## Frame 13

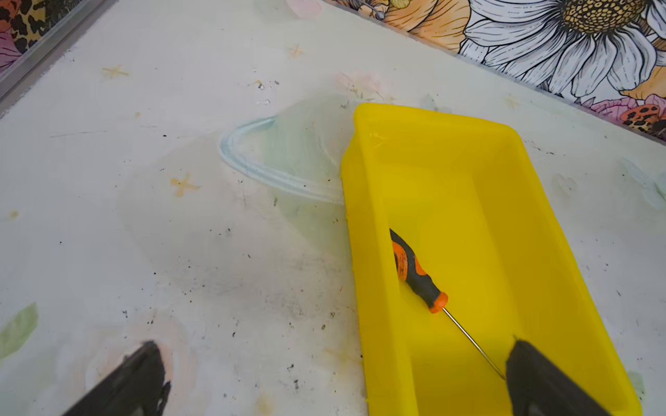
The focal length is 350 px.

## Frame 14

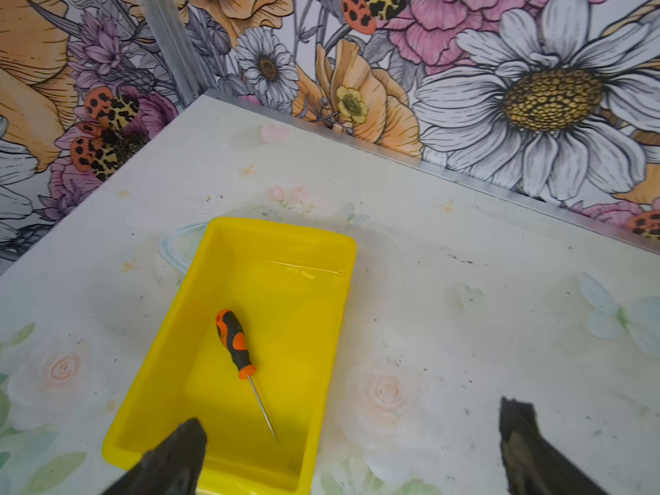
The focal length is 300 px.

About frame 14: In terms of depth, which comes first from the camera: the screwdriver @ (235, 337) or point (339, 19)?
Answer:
screwdriver @ (235, 337)
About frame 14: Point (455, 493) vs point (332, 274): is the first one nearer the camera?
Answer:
Yes
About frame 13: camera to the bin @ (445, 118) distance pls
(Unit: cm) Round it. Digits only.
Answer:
34
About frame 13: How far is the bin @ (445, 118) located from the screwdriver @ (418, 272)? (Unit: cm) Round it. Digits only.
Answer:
14
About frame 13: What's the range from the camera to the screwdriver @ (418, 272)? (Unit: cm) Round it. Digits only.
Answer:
31
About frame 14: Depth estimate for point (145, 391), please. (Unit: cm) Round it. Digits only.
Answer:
29
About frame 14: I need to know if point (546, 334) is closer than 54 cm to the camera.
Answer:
Yes
